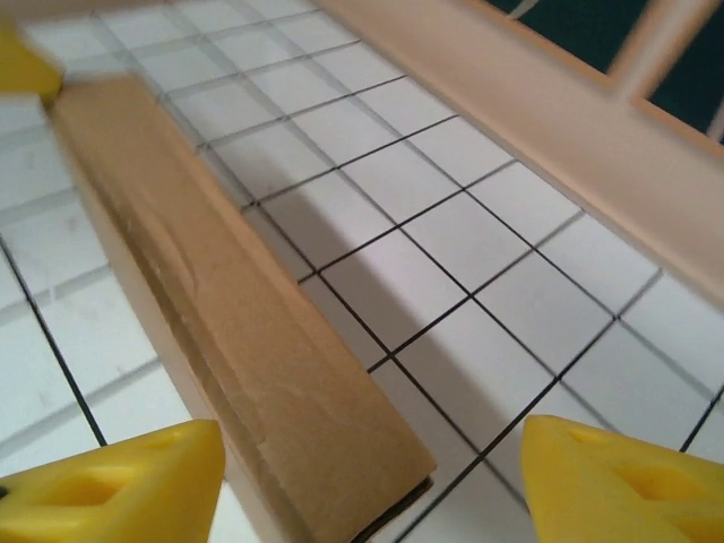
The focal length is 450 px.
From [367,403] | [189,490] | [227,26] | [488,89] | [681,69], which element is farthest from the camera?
[227,26]

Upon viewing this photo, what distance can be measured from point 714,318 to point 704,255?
6.9 centimetres

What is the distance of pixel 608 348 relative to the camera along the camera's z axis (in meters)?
0.393

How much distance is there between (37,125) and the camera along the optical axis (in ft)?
1.492

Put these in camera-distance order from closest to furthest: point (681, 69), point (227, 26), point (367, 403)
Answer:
point (367, 403) → point (681, 69) → point (227, 26)

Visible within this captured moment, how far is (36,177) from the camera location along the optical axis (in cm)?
41.5

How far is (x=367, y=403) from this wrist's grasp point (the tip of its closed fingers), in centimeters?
7.1

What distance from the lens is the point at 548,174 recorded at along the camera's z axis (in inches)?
20.82

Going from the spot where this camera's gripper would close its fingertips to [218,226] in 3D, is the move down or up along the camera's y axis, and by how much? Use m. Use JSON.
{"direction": "up", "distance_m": 0.057}

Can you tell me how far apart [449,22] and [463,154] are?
0.186 metres

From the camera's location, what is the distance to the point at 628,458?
70mm

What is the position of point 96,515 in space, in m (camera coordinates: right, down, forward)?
(-0.035, 0.031, 0.058)

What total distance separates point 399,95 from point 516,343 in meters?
0.362

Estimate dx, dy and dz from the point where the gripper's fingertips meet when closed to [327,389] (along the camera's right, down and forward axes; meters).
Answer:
(-0.015, 0.007, 0.072)

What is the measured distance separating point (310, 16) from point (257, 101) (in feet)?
0.782

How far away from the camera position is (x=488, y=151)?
538 millimetres

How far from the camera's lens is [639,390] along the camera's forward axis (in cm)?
37.3

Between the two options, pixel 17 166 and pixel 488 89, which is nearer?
pixel 17 166

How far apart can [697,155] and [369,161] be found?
1.059 ft

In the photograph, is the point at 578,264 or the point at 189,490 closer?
the point at 189,490

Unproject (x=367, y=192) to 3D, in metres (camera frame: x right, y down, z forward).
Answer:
(0.006, -0.087, 0.465)

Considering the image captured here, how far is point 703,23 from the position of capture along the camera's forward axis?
38.1cm

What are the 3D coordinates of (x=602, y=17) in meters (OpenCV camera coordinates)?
(0.237, -0.255, 0.435)

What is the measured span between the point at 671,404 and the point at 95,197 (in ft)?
1.449

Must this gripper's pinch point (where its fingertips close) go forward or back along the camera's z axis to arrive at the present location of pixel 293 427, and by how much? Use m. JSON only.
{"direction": "forward", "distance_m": 0.062}

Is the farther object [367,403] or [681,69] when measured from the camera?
[681,69]

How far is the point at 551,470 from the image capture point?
79mm
